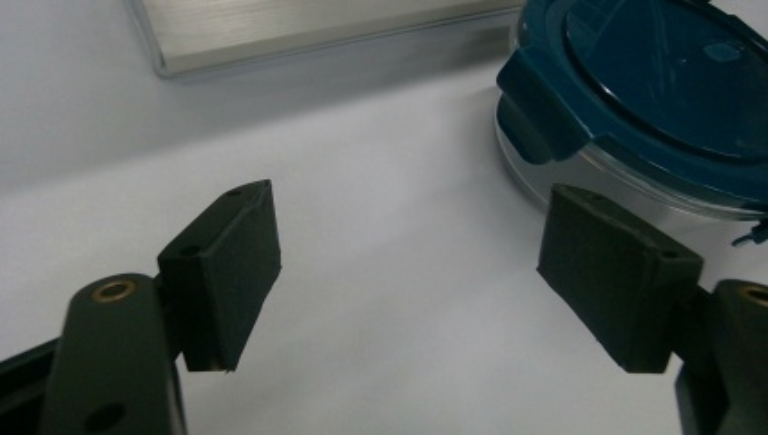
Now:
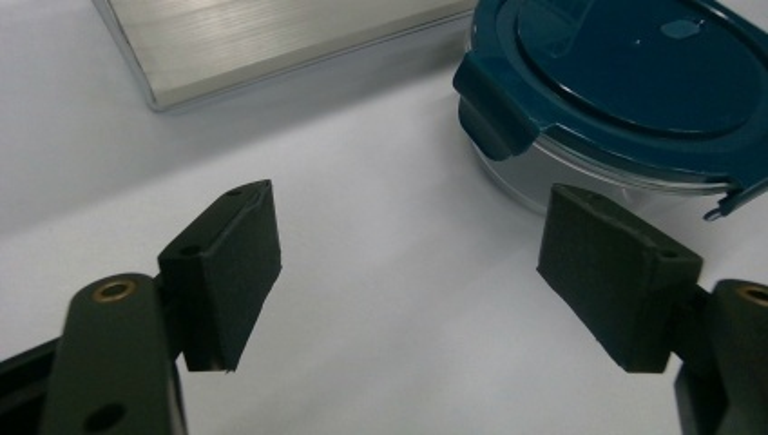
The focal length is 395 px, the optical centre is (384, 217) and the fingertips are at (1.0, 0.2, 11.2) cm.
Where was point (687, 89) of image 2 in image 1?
[730, 113]
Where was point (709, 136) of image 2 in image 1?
[747, 162]
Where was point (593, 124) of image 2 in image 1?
[639, 136]
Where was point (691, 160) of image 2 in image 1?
[727, 182]
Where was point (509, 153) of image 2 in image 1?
[551, 157]
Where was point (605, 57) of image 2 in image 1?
[652, 71]
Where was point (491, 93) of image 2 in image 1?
[541, 94]
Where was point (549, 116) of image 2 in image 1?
[600, 125]
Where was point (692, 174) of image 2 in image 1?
[727, 196]
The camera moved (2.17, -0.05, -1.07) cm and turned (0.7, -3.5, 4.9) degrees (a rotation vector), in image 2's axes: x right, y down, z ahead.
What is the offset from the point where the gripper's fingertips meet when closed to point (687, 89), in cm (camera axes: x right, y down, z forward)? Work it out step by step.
Match in image 1: (730, 113)
Lens distortion: small
Without the rotation = (730, 113) rotated by (-0.7, 3.5, -4.9) degrees = (763, 81)
Shift in x = 763 − 687 = 76 px
Pixels from centre = 763 − 384 = 379 px
Depth = (focal length × move right − pixels from centre × move ahead) / shift = (395 × 2.17 − 379 × (-1.07)) / 76 = (857.15 − (-405.53)) / 76 = 1262.68 / 76 = 16.6 cm
Right of the camera ≈ 12.9 cm
Down from the camera ≈ -5.5 cm
Offset = (right, down, depth) − fingertips = (12.9, -5.5, 16.6) − (1.0, 0.2, 11.2) = (11.9, -5.7, 5.4) cm
Between the fingers? no
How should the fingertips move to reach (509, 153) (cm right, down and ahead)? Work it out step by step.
Match in image 1: (551, 157)
Lens distortion: small
Without the rotation = (551, 157) rotated by (-0.7, 3.5, -4.9) degrees = (574, 145)
Shift in x = 574 − 509 = 65 px
Pixels from centre = 574 − 384 = 190 px
Depth = (focal length × move right − pixels from centre × move ahead) / shift = (395 × 2.17 − 190 × (-1.07)) / 65 = (857.15 − (-203.3)) / 65 = 1060.45 / 65 = 16.3 cm
Right of the camera = (x − centre x) × depth / focal length = (509 − 384) × 16.3 / 395 = 5.2 cm
Down from the camera = (y − centre y) × depth / focal length = (153 − 217) × 16.3 / 395 = -2.6 cm
Offset = (right, down, depth) − fingertips = (5.2, -2.6, 16.3) − (1.0, 0.2, 11.2) = (4.2, -2.8, 5.1) cm
Between the fingers? no
